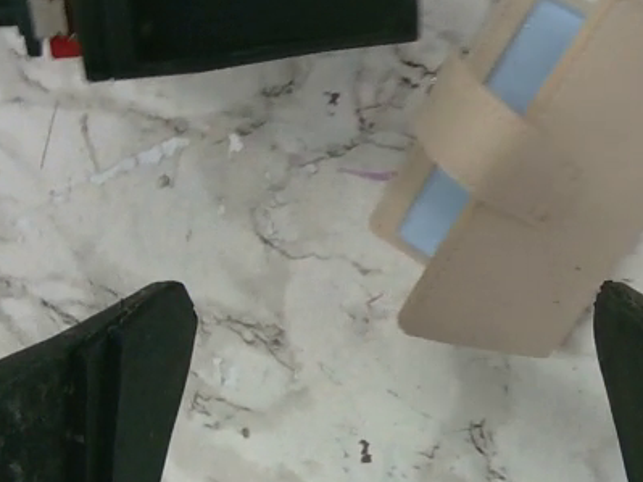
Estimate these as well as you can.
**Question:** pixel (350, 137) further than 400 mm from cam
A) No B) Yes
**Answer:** A

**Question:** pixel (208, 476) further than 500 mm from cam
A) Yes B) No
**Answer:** B

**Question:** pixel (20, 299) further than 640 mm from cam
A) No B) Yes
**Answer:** A

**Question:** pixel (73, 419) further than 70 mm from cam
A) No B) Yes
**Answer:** B

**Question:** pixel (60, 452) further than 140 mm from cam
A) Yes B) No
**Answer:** B

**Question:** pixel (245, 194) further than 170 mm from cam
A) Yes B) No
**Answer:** A

